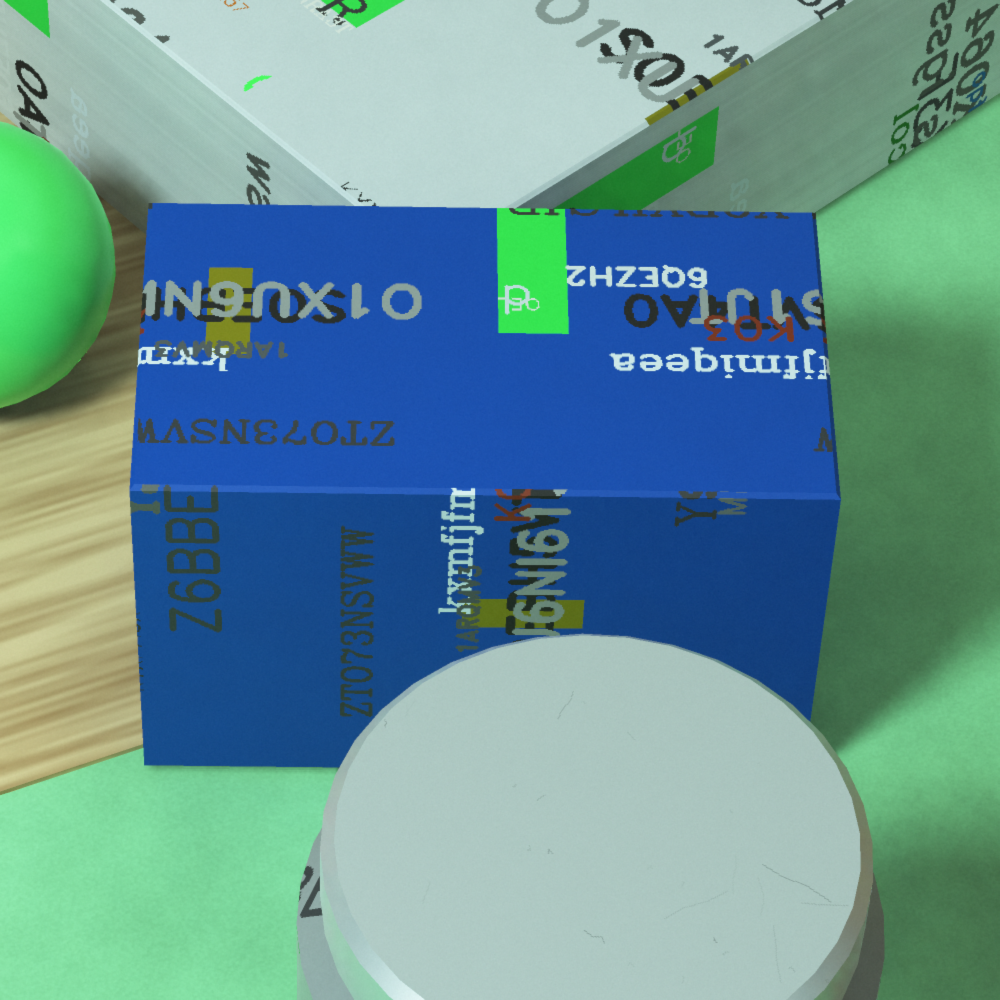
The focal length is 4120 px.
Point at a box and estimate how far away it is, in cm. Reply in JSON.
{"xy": [466, 455], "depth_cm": 70.4}
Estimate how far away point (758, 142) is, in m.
0.822
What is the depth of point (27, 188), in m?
0.777
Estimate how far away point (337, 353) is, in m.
0.719
